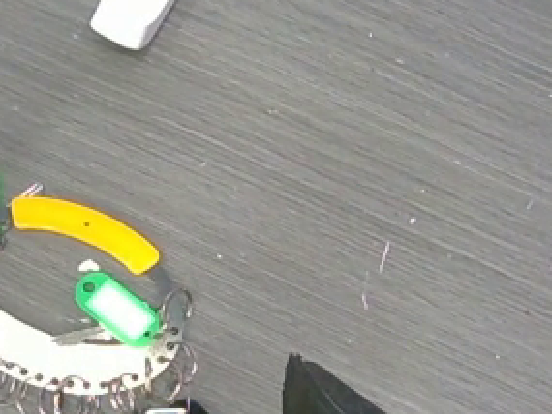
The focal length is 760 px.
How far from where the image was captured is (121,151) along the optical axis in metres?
0.40

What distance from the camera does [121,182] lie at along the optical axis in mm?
398

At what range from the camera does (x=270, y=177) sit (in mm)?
410

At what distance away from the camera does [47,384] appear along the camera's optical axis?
1.179 ft

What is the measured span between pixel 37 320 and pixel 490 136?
0.26 meters

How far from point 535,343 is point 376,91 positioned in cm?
15.5

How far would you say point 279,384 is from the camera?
14.90 inches

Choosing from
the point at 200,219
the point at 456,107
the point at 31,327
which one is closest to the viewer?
the point at 31,327

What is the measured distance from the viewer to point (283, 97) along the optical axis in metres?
0.42

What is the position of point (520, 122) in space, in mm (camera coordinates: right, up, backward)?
(128, 44, -440)

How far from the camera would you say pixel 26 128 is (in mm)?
399

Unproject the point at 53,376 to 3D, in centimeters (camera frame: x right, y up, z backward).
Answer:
(-11.0, -8.4, -36.1)

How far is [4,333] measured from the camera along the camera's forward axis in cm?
36.3

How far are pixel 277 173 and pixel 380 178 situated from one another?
0.05 metres

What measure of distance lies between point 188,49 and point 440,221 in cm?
16.3

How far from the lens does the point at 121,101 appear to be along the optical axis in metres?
0.41

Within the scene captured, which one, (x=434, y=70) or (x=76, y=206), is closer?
(x=76, y=206)

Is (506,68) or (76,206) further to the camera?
(506,68)

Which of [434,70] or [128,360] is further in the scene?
[434,70]

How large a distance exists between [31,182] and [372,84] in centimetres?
19.1

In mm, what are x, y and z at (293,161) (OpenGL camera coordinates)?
(8, 23, -415)

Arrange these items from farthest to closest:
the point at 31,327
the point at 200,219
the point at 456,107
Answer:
the point at 456,107, the point at 200,219, the point at 31,327
